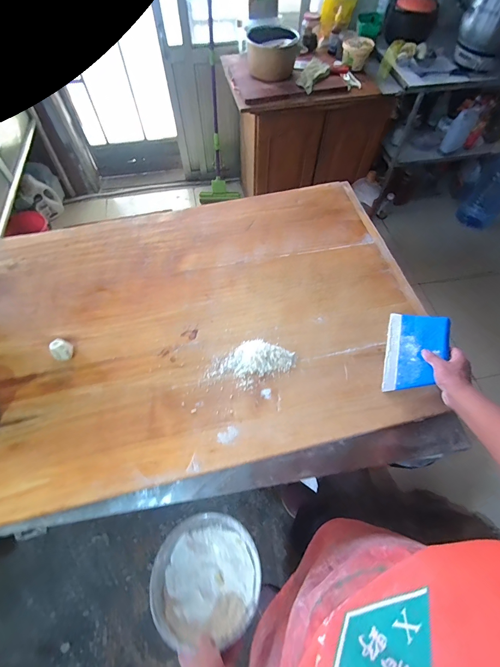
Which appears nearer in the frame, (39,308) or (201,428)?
(201,428)

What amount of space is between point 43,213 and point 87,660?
2383 mm

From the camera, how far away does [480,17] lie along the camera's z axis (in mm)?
1407

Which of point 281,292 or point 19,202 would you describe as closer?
point 281,292

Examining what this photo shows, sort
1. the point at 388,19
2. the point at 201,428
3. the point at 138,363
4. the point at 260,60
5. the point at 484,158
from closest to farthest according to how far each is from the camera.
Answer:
the point at 201,428 < the point at 138,363 < the point at 260,60 < the point at 388,19 < the point at 484,158

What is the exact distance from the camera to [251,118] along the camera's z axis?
1.590 metres

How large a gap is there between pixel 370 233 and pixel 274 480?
2.371ft

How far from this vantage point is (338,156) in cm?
192.1

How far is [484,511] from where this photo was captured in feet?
4.293

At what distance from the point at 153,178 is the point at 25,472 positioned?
8.150 feet

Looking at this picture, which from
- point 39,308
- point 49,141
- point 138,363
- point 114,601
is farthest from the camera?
point 49,141

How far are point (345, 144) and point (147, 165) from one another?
1519mm

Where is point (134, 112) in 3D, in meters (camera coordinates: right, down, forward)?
(-0.809, -1.545, 2.140)

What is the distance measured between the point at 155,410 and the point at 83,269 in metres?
0.477

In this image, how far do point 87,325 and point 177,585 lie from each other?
23.51 inches

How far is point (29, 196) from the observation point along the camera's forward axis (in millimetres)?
1975

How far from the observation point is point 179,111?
2013mm

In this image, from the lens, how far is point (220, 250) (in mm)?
853

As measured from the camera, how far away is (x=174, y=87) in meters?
1.905

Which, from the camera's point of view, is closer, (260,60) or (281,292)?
(281,292)

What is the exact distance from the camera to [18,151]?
1.657 meters

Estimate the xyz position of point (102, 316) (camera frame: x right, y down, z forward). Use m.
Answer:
(-0.368, -0.043, 0.765)

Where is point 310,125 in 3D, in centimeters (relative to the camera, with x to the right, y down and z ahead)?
(31.6, -108.2, 159.3)
